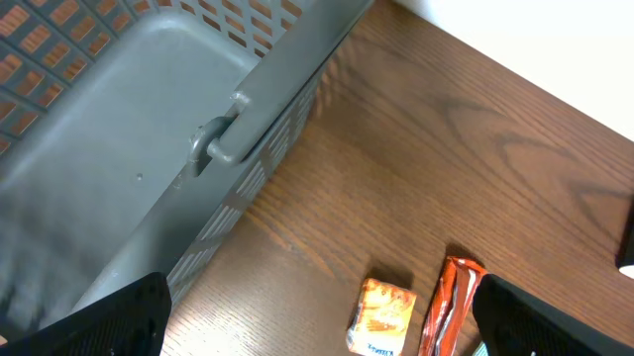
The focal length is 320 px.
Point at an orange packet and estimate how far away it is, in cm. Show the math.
Location: (377, 331)
Edges: (356, 314), (407, 327)
Size in pixels = √((407 − 356)² + (327 − 314)²) = 53 px
Real size ≈ 5.3 cm
Distance from the camera = focal length × real size / size in pixels = 320 × 5.3 / 53 = 32.0 cm
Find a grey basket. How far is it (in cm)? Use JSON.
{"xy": [153, 119], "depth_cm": 33.4}
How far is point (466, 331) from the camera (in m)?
0.356
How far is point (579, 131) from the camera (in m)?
0.412
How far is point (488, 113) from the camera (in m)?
0.410
